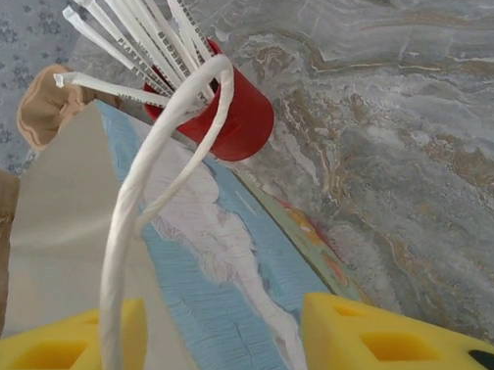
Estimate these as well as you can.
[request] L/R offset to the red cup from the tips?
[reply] 2.7 cm right
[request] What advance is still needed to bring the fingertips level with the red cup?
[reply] 30.7 cm
